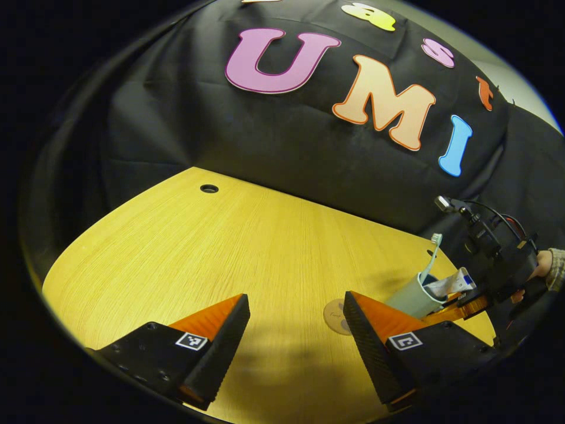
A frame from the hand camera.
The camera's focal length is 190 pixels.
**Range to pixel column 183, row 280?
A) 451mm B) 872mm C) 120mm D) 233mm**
D

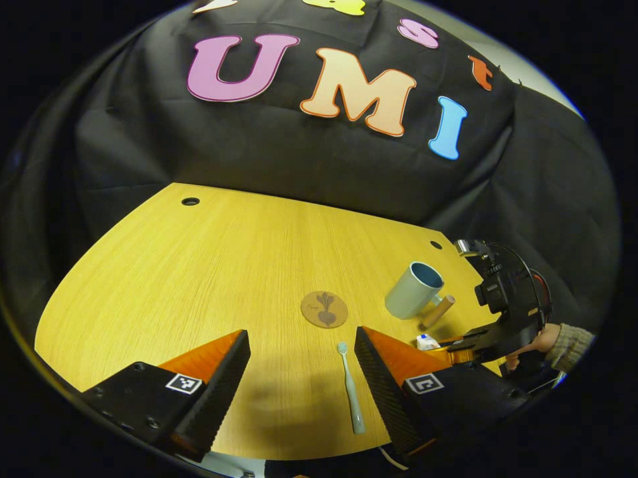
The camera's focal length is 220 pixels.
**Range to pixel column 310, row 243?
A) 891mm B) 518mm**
B

